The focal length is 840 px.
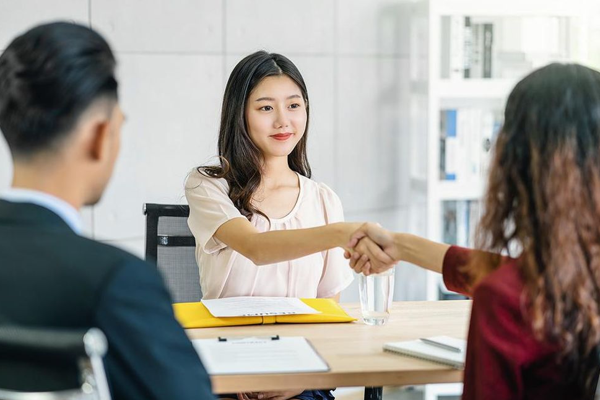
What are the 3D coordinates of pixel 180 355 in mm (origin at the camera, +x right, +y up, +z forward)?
(-162, -211, 1141)

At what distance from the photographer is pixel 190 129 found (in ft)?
11.9

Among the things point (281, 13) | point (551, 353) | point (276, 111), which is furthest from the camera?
point (281, 13)

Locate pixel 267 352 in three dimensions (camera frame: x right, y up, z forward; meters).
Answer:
(-0.07, -0.32, 1.76)

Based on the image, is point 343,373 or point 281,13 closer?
point 343,373

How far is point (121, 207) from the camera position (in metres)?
3.47

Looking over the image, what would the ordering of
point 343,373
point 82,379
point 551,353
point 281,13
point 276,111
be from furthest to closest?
point 281,13 > point 276,111 > point 343,373 > point 551,353 > point 82,379

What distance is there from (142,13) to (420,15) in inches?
54.3

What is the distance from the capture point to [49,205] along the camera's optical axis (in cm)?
118

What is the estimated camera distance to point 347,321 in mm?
2101

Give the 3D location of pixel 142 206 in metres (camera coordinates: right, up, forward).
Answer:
(-0.67, -0.03, 3.54)

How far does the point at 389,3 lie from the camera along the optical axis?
13.5 feet

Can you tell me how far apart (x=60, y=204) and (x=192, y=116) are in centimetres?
249

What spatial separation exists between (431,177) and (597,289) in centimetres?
265

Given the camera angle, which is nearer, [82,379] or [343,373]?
[82,379]

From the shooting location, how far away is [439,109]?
157 inches

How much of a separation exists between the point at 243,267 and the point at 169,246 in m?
0.25

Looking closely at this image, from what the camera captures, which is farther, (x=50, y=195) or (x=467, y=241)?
(x=467, y=241)

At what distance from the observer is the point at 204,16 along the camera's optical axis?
11.9 ft

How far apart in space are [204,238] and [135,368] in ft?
4.47

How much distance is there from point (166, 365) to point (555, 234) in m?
0.63

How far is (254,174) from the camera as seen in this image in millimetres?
2613

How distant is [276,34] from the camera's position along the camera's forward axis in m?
3.84
